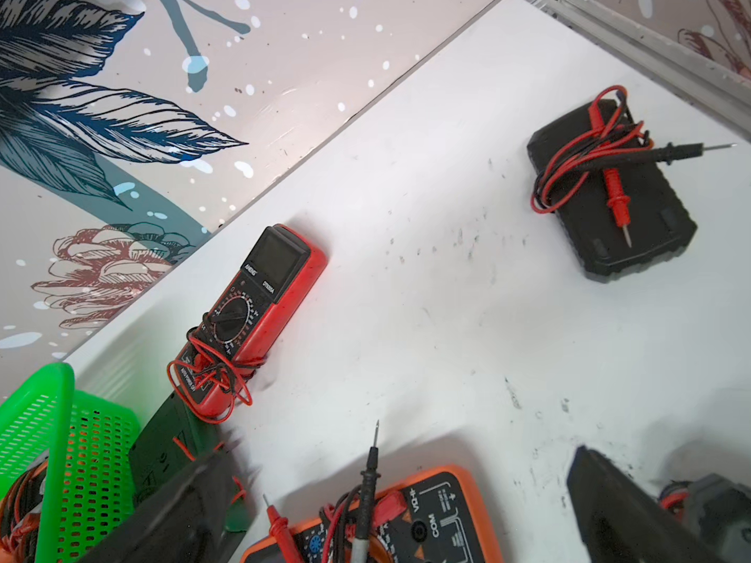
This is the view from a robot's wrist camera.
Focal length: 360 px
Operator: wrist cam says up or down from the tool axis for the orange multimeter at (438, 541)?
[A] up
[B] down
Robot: B
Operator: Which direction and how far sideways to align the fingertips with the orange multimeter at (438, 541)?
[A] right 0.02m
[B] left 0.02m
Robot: A
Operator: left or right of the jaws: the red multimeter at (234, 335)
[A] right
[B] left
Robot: B
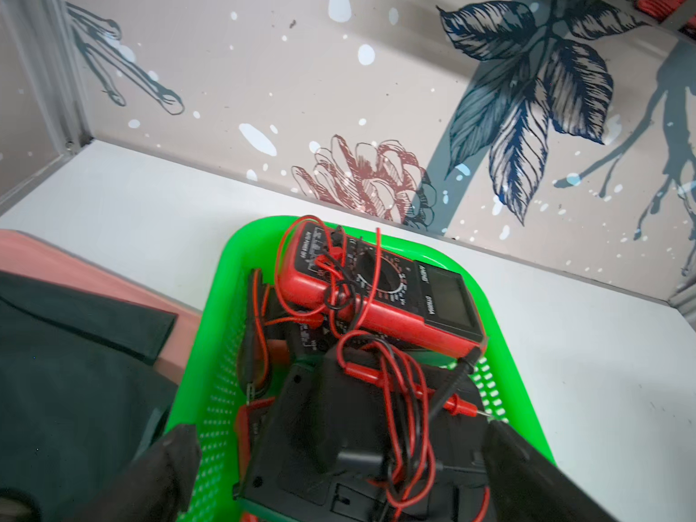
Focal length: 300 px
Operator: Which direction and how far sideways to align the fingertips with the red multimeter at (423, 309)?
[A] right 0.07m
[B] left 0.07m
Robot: A
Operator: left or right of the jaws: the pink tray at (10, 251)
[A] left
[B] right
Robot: A
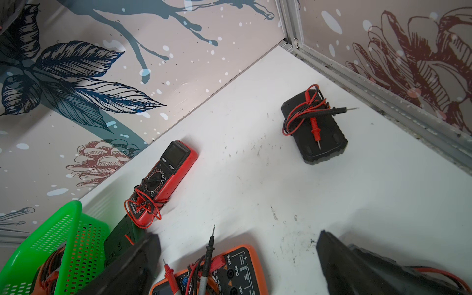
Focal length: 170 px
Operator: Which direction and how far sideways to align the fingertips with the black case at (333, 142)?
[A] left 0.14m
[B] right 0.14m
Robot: B
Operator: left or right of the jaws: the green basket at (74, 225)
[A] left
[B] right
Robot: A
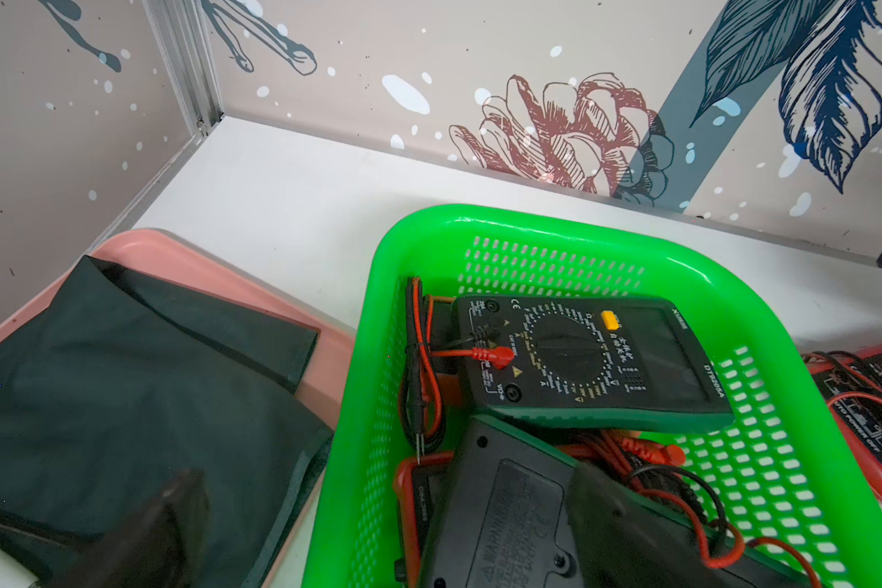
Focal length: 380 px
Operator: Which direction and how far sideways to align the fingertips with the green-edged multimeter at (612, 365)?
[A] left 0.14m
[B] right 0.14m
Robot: B
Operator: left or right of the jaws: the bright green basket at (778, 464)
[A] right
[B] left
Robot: A
